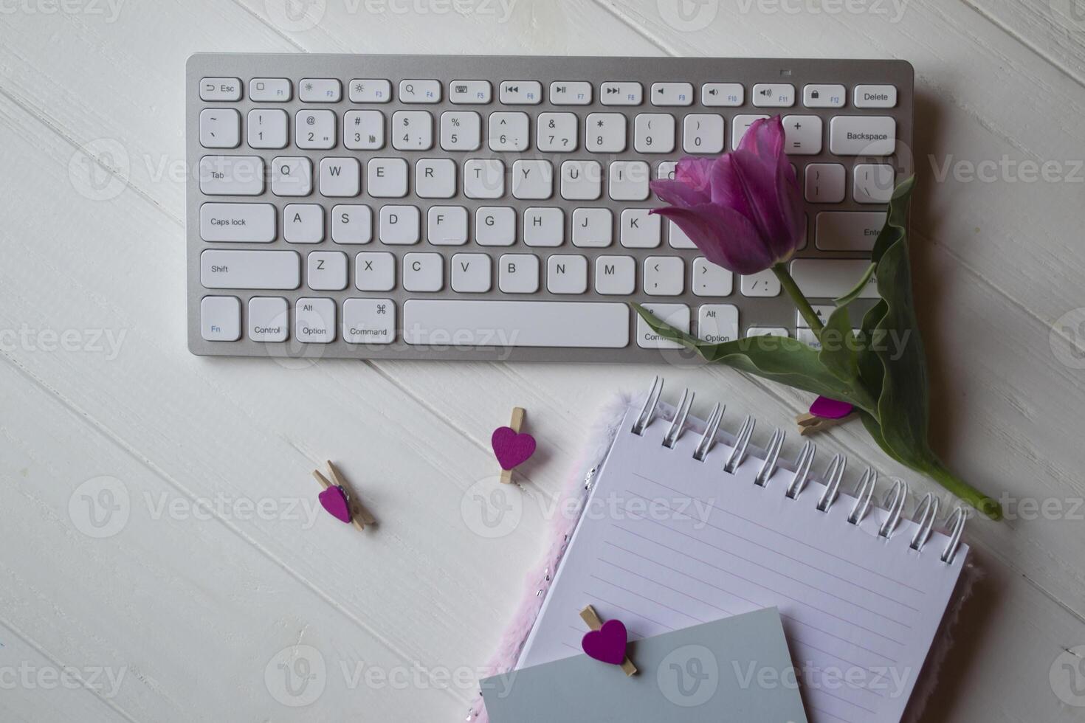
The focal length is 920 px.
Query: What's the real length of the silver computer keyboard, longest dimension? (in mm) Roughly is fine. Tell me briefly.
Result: It's about 285 mm long.
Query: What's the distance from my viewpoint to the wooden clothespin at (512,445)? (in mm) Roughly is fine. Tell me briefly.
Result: The wooden clothespin at (512,445) sits about 372 mm away.
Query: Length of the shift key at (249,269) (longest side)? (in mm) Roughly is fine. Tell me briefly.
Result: I'd guess 40 mm.
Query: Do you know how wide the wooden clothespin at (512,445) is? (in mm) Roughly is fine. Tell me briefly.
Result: 18 mm or so.
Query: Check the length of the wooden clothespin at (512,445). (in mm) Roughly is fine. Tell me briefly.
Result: Best guess, 31 mm.
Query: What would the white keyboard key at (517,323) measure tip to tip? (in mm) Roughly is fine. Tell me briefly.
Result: I'd put the white keyboard key at (517,323) at 89 mm.
